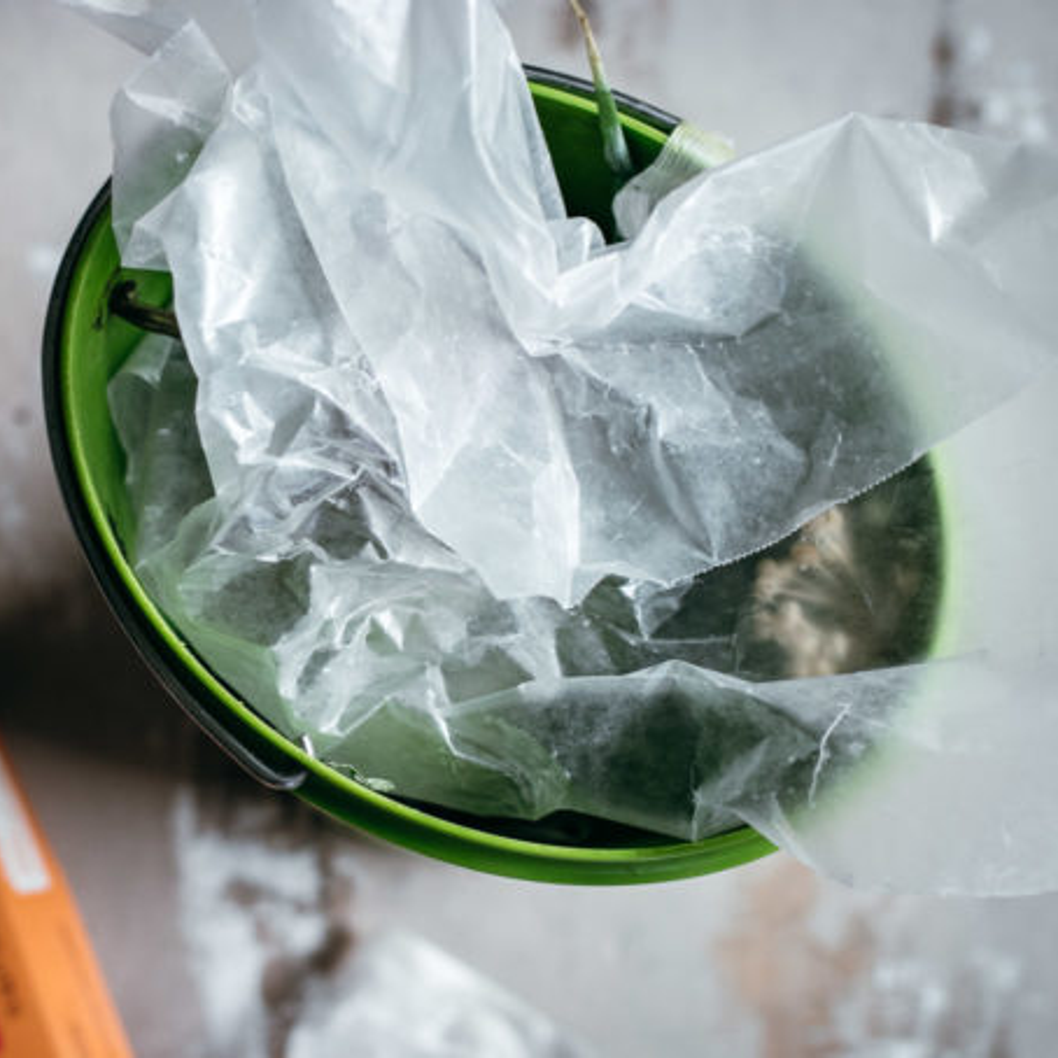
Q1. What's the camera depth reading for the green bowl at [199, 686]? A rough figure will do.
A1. 365 mm

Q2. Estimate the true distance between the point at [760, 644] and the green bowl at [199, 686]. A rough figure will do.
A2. 129 mm

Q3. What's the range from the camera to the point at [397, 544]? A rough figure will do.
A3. 394 mm

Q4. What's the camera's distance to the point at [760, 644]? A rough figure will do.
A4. 400 mm

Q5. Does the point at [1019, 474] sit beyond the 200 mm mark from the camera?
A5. yes

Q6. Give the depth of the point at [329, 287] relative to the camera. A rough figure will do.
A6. 385 mm

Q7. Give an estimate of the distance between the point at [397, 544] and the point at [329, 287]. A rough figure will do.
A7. 59 mm

